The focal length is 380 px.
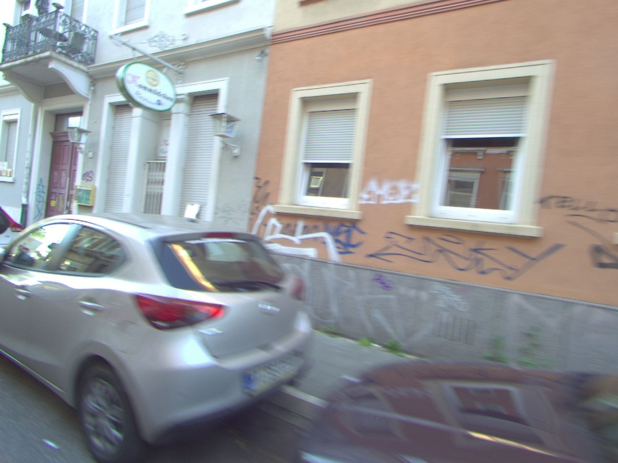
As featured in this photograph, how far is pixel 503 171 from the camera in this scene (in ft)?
30.4

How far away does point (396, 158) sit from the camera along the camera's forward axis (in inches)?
208

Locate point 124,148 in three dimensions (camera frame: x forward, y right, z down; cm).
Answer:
(892, -427, -185)

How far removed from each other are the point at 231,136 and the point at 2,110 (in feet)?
33.3

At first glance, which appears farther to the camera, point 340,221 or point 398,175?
point 340,221

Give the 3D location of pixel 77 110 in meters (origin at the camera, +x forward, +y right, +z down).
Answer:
(10.20, -6.10, -3.05)

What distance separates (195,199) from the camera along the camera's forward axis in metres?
7.63

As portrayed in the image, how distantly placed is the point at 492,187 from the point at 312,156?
506 cm

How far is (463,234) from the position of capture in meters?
4.77

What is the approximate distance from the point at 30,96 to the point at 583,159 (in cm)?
1270

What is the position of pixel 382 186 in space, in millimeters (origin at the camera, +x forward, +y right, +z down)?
(5335, 1029, -597)

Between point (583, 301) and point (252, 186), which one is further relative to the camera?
point (252, 186)

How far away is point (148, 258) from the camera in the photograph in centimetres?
241

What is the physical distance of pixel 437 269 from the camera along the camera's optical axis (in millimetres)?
4897

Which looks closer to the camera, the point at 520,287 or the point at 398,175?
the point at 520,287

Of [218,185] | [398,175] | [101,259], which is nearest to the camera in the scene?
[101,259]

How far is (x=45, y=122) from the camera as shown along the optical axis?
1082cm

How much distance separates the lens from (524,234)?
172 inches

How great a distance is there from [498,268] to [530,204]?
802 millimetres

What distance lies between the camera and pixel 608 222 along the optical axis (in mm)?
4028

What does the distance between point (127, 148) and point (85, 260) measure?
6.73 meters

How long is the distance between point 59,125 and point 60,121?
12cm

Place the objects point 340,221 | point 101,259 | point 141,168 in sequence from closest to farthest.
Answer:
point 101,259, point 340,221, point 141,168
